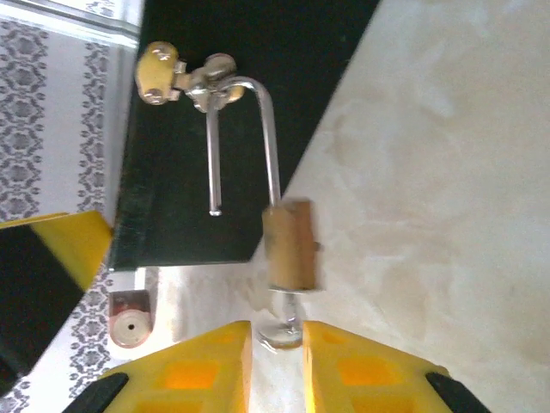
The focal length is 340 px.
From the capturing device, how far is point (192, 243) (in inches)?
7.61

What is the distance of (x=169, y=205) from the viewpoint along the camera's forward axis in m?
0.167

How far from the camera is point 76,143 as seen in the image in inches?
26.12

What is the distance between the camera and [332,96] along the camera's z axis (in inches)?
6.19

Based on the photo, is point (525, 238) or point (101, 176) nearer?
point (525, 238)

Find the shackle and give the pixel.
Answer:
[270, 147]

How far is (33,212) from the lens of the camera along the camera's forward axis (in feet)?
2.048

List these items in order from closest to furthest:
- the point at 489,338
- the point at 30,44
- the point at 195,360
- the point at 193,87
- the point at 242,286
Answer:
the point at 195,360
the point at 489,338
the point at 193,87
the point at 242,286
the point at 30,44

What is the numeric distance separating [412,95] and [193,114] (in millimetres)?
83

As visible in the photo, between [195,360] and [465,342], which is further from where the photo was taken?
[465,342]

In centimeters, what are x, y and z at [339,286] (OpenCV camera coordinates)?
(2.8, 3.3, 14.9)

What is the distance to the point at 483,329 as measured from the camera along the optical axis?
9.5 centimetres

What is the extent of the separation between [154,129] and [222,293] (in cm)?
16.4

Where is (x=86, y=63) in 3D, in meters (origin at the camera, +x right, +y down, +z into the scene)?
(-0.380, -0.296, 0.674)

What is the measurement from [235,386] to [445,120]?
0.325 feet

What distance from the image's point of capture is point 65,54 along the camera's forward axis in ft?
2.153

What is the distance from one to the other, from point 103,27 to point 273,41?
27.84 inches

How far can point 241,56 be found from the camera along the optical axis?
12.7 centimetres

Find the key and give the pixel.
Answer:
[290,310]
